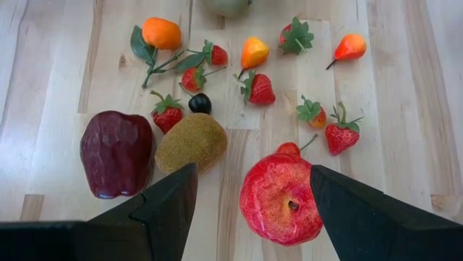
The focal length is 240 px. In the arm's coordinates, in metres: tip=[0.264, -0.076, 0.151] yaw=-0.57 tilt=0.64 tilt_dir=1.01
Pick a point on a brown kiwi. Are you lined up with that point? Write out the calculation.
Brown kiwi: pixel (193, 142)
Where the gripper would land if it went straight down: (247, 187)
Offset right in the image ≈ -0.048 m
Offset up in the image ≈ 0.041 m
Image right, in the arm's axes = (cos(yaw), sin(yaw)) = (cos(-0.57), sin(-0.57)) = (0.842, -0.540)
Image up, in the arm's axes = (-sin(yaw), cos(yaw)) = (0.540, 0.842)
Move = offset right · image right + offset up · image up = -0.048 · (0.842, -0.540) + 0.041 · (0.540, 0.842) = (-0.018, 0.060) m
New position = tip + move = (0.264, -0.076) + (-0.018, 0.060) = (0.246, -0.016) m
Distance to move = √((-0.018)² + 0.060²) = 0.063 m
Lined up (within 0.02 m)? 0.063 ≥ 0.02, so no
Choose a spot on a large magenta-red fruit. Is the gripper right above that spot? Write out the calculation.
Large magenta-red fruit: pixel (118, 138)
Where the gripper would land if it went straight down: (247, 187)
Offset right in the image ≈ -0.114 m
Offset up in the image ≈ 0.043 m
Image right, in the arm's axes = (cos(yaw), sin(yaw)) = (cos(-0.57), sin(-0.57)) = (0.842, -0.540)
Image up, in the arm's axes = (-sin(yaw), cos(yaw)) = (0.540, 0.842)
Move = offset right · image right + offset up · image up = -0.114 · (0.842, -0.540) + 0.043 · (0.540, 0.842) = (-0.073, 0.098) m
New position = tip + move = (0.264, -0.076) + (-0.073, 0.098) = (0.191, 0.022) m
Distance to move = √((-0.073)² + 0.098²) = 0.122 m
Lined up (within 0.02 m)? 0.122 ≥ 0.02, so no
